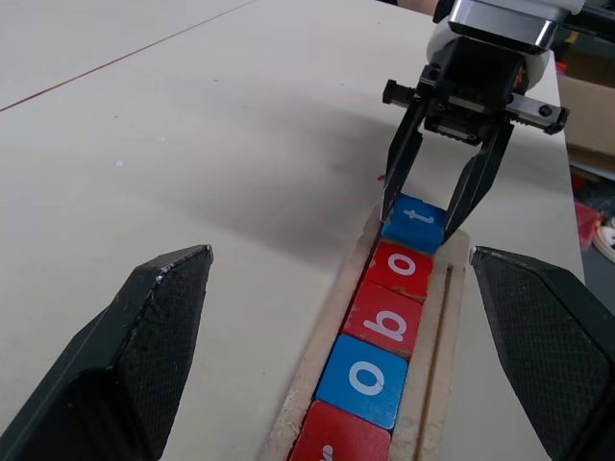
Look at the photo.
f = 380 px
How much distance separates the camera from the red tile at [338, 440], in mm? 134 mm
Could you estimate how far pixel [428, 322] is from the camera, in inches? 7.2 in
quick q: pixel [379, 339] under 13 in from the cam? yes
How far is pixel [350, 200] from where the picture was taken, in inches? 9.5 in
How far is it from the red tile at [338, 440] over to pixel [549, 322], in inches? 3.6 in
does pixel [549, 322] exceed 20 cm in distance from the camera no
